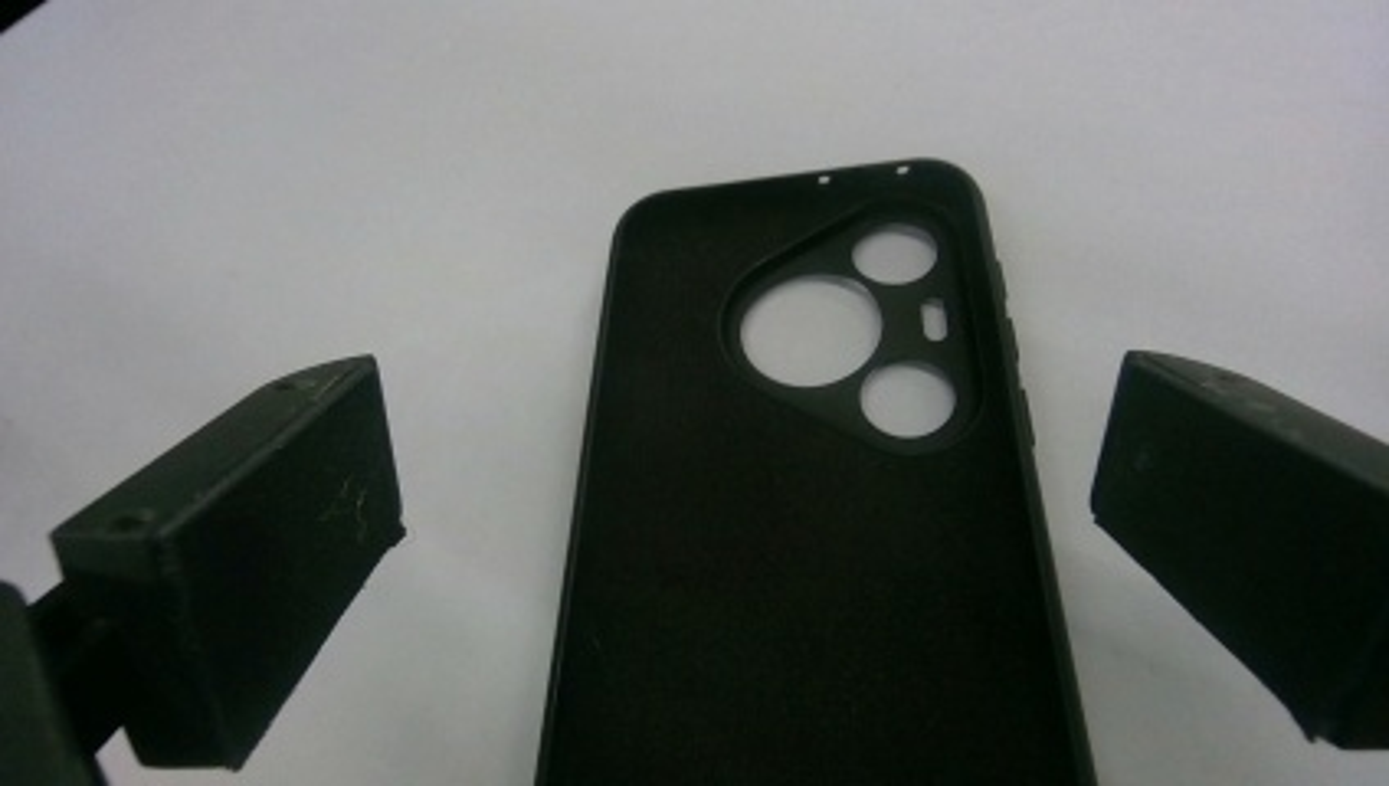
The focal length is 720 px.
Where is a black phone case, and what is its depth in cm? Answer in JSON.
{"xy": [814, 630], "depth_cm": 11.4}
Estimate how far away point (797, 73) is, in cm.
19.3
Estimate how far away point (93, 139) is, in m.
0.257
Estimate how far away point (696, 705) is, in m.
0.111
